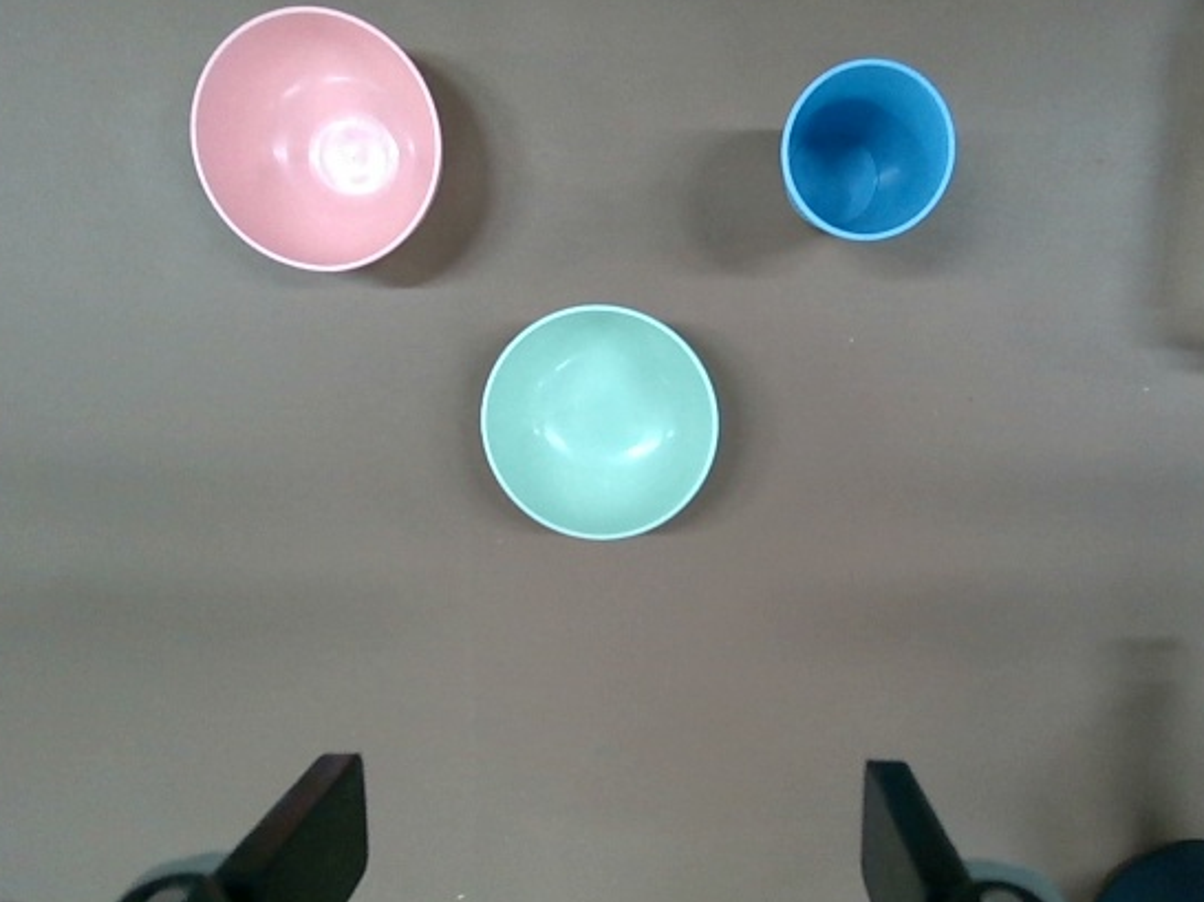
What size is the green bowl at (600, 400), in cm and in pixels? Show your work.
Actual span ≈ 13.6 cm
Edges: (481, 422), (717, 422)
Apparent span = 717 - 481 = 236 px
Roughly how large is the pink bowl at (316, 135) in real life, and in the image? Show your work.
Actual span ≈ 13.7 cm
Edges: (316, 7), (316, 270)
Apparent span = 270 - 7 = 263 px
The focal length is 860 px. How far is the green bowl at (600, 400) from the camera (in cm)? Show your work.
Depth = focal length · actual span / apparent span = 860 · 13.6 / 236 = 49.6 cm
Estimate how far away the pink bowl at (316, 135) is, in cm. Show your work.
Depth = focal length · actual span / apparent span = 860 · 13.7 / 263 = 44.8 cm
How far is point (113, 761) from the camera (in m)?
0.590
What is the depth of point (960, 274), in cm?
51.9
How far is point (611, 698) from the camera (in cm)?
57.7
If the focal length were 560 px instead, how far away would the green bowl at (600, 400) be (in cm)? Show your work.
Depth = focal length · actual span / apparent span = 560 · 13.6 / 236 = 32.3 cm
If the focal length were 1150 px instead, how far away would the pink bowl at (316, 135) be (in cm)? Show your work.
Depth = focal length · actual span / apparent span = 1150 · 13.7 / 263 = 59.9 cm
